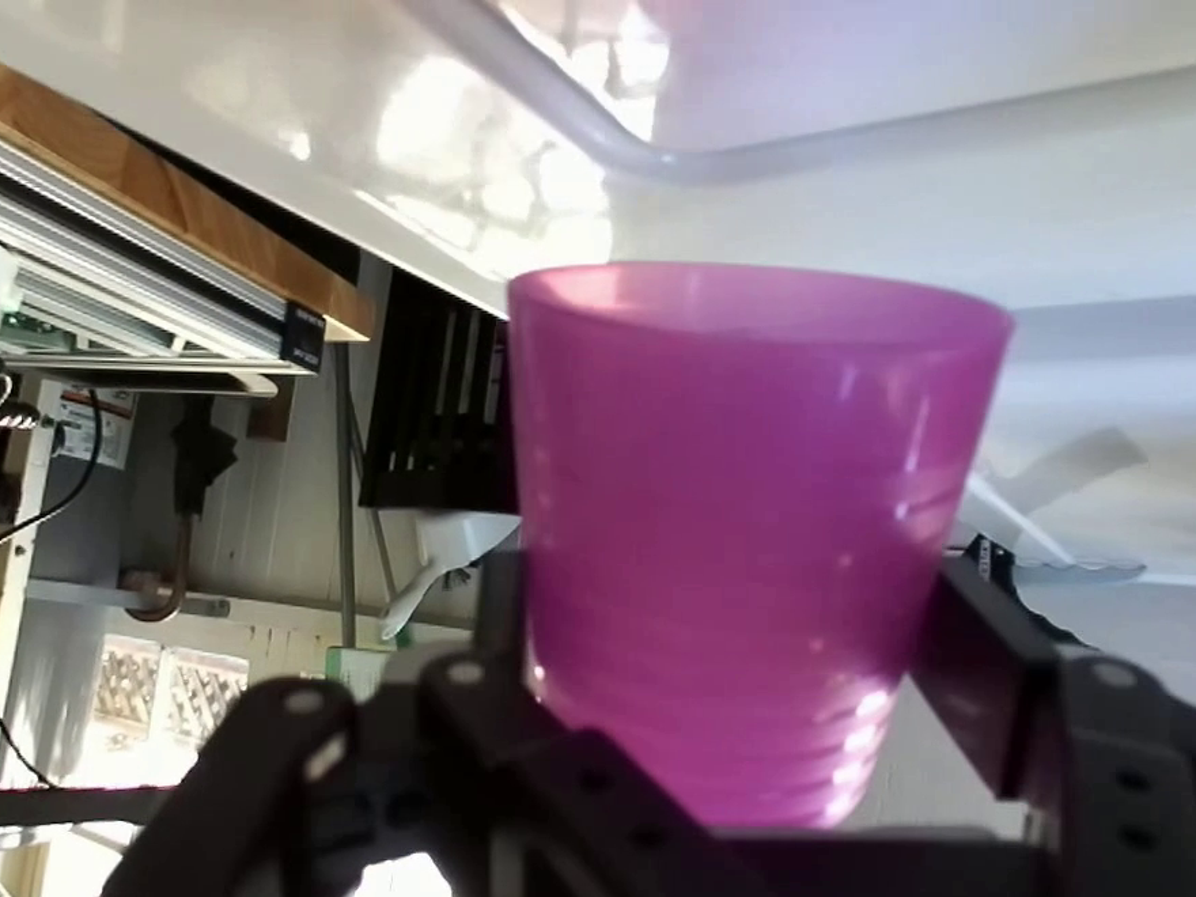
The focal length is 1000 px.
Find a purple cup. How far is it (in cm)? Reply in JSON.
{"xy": [760, 435], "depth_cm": 12.6}
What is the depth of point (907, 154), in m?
0.18
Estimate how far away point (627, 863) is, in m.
0.08
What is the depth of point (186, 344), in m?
0.62
